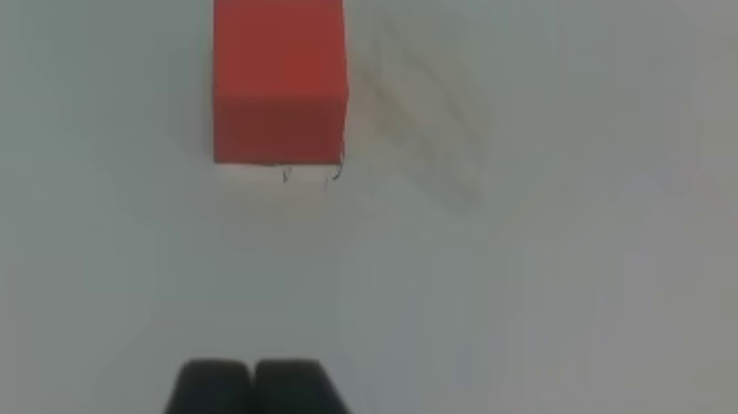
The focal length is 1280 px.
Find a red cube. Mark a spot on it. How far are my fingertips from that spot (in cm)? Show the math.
Where the fingertips would meet: at (264, 405), depth ≈ 12.4 cm
Red cube: at (282, 68), depth ≈ 37.0 cm
Forward = object depth - fingertip depth = 37.0 - 12.4 = 24.6 cm
Right of the fingertips ≈ 1.2 cm
Down from the fingertips ≈ -3.7 cm
Distance = √(forward² + right² + down²) = √(24.6² + 1.2² + (-3.7)²) = 24.9 cm
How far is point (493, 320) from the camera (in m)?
0.371
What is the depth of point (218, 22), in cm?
37.9
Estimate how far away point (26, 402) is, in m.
0.357
